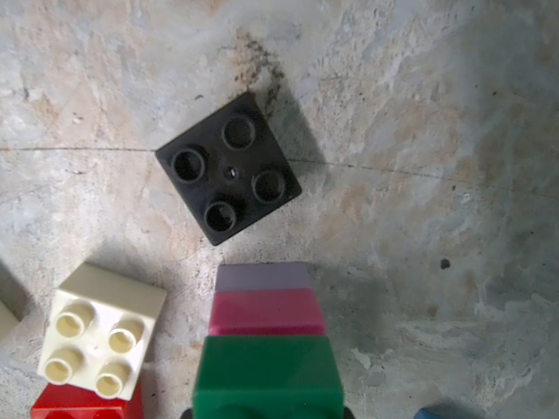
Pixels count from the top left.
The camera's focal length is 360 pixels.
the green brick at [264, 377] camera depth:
8 cm
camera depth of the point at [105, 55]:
11 cm
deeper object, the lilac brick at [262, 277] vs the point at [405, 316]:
the point at [405, 316]
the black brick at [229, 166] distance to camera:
10 cm
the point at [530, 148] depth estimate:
13 cm
